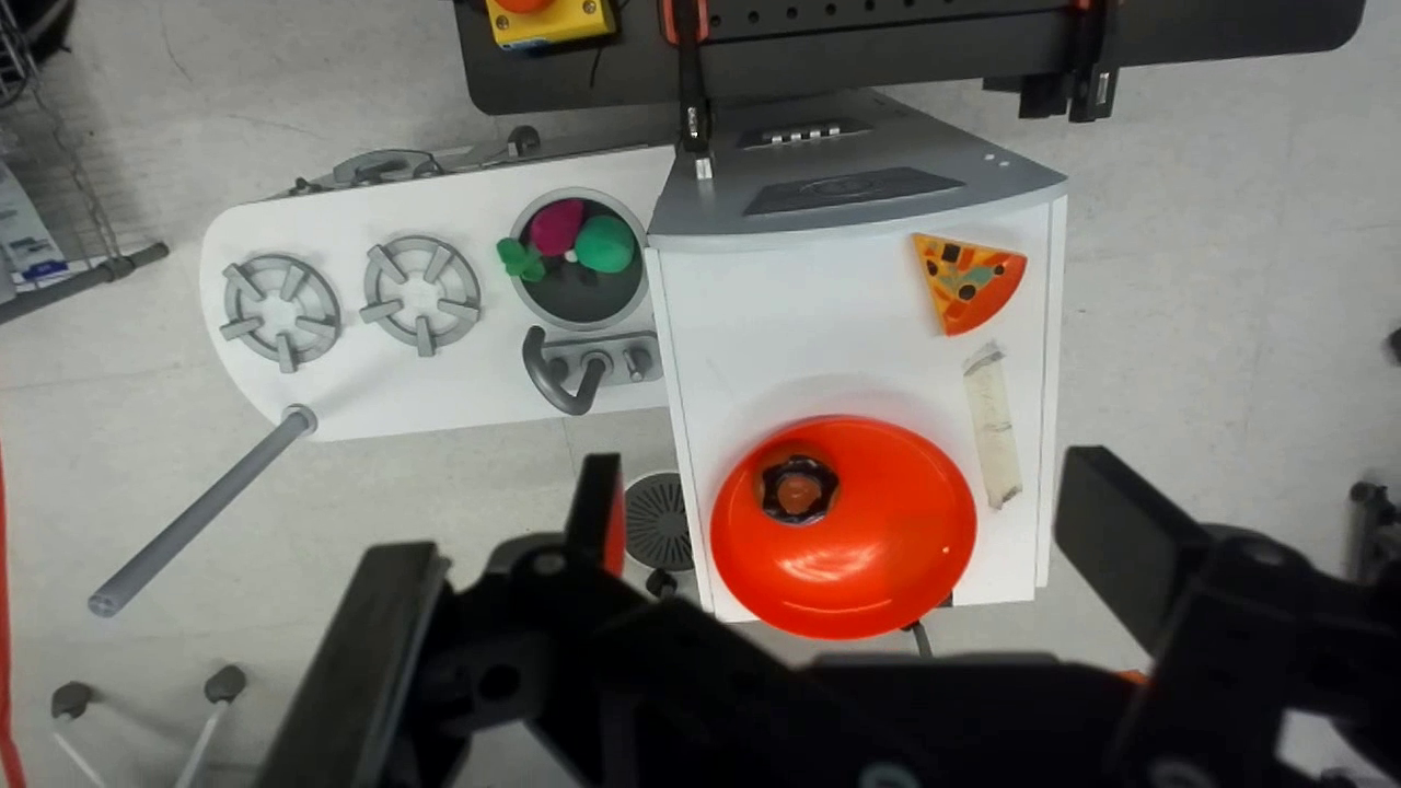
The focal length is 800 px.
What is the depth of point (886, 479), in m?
0.557
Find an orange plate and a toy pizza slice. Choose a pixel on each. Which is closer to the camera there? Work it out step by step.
Orange plate: pixel (887, 558), depth ≈ 59.0 cm
Toy pizza slice: pixel (972, 284), depth ≈ 49.1 cm
Compare the depths: 49.1 < 59.0
Answer: toy pizza slice
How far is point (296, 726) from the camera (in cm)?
8.4
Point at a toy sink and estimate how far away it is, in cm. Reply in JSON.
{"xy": [592, 296], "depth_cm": 94.1}
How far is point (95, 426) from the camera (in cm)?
154.0
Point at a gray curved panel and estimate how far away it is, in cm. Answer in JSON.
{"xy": [865, 215], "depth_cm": 48.1}
